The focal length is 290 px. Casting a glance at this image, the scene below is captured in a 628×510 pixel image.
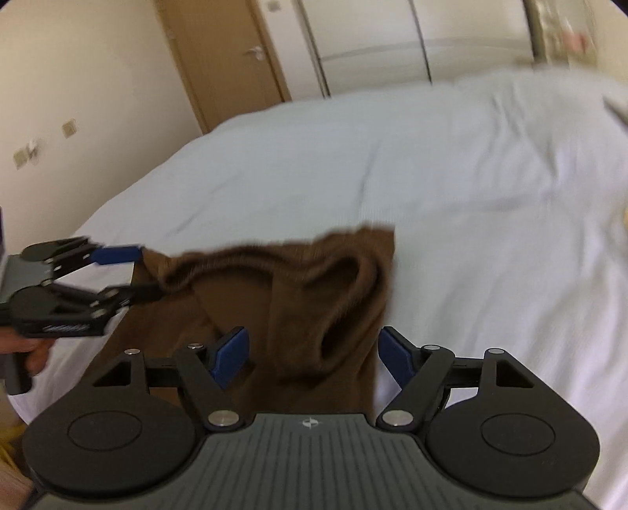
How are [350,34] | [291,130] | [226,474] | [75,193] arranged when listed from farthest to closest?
[350,34] > [75,193] > [291,130] > [226,474]

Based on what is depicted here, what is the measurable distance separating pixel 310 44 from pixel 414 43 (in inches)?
29.85

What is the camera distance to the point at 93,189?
139.7 centimetres

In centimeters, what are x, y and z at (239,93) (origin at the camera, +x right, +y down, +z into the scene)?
(-60.0, -142.1, 199.7)

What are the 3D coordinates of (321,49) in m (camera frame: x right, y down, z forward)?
(0.060, -1.617, 1.695)

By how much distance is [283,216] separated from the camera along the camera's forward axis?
1.269 ft

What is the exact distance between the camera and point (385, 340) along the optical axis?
117 millimetres

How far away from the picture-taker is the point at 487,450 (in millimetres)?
42

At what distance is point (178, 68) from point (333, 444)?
284.6 cm

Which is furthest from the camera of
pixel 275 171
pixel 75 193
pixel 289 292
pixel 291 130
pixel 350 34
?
pixel 350 34

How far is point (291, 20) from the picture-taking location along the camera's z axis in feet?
5.05

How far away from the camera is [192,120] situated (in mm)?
2185

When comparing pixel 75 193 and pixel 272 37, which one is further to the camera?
pixel 272 37

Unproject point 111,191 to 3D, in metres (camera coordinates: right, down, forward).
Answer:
(-1.337, -0.513, 1.530)

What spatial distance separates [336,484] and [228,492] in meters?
0.02

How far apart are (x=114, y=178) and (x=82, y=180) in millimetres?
256

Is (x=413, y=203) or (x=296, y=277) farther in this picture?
(x=413, y=203)

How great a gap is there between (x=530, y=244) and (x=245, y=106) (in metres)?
2.40

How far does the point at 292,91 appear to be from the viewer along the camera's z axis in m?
1.94

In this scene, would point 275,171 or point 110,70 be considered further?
point 110,70

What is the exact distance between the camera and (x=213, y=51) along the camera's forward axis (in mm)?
1763

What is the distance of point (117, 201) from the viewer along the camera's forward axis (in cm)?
74.9
